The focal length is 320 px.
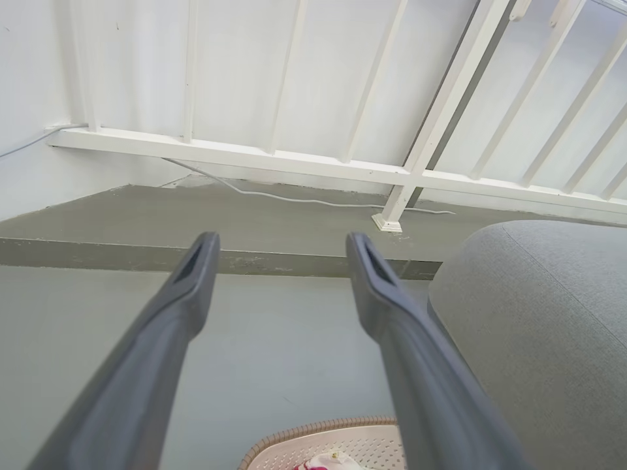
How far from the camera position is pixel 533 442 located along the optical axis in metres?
0.455

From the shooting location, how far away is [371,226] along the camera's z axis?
36.76 inches

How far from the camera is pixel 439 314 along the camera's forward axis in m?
0.657

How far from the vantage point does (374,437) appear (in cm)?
46.0

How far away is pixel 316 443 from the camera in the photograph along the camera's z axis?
0.425m

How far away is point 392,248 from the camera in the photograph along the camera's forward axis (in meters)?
0.874
